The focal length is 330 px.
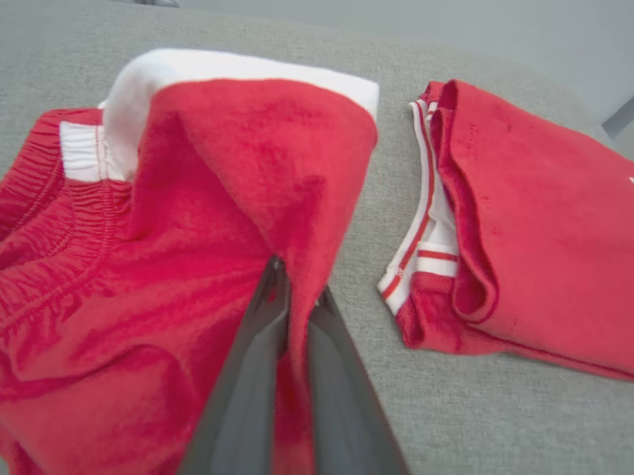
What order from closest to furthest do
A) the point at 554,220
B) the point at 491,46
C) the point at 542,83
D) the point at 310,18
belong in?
the point at 554,220 → the point at 542,83 → the point at 310,18 → the point at 491,46

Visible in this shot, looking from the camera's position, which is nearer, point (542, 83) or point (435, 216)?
point (435, 216)

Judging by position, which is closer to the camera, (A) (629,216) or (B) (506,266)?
(B) (506,266)

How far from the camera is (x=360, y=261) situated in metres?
0.171

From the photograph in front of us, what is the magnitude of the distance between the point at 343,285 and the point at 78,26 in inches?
10.92

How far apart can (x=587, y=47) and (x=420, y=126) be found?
606 millimetres

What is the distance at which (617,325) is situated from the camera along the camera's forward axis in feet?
0.535

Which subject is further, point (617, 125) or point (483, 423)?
point (617, 125)

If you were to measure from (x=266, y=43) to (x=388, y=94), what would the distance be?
105 millimetres

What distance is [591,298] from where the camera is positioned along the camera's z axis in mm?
162

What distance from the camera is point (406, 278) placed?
0.163 meters

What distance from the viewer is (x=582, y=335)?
0.154 m

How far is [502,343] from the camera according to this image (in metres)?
0.151

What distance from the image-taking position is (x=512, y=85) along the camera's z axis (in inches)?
11.82

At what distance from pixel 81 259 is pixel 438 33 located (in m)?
0.644

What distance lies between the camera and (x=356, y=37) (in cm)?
29.0

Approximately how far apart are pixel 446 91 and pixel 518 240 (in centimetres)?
9.9

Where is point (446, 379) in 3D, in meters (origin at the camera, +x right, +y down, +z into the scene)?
(0.058, 0.064, 0.154)

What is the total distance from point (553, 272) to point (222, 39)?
0.264m

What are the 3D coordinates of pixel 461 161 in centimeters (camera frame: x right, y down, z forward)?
(7.4, -3.9, 17.8)

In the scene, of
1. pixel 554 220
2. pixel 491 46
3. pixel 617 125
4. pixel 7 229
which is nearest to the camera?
pixel 7 229

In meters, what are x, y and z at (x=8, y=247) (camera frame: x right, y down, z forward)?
(-0.120, 0.004, 0.113)

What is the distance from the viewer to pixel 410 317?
154 mm
